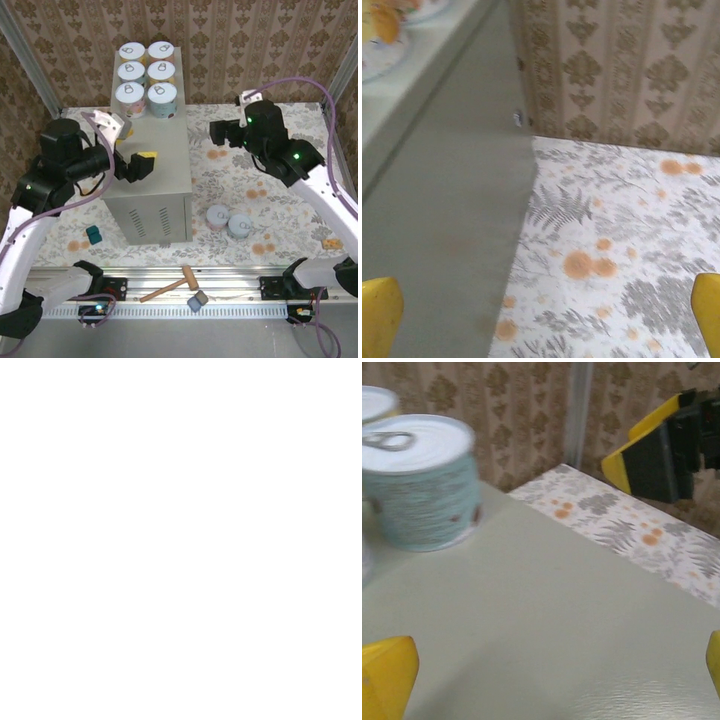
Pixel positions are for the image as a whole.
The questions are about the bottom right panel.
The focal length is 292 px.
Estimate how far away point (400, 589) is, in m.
0.17
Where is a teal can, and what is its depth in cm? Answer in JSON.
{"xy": [419, 486], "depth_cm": 16.2}
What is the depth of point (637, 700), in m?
0.14
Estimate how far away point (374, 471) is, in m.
0.15
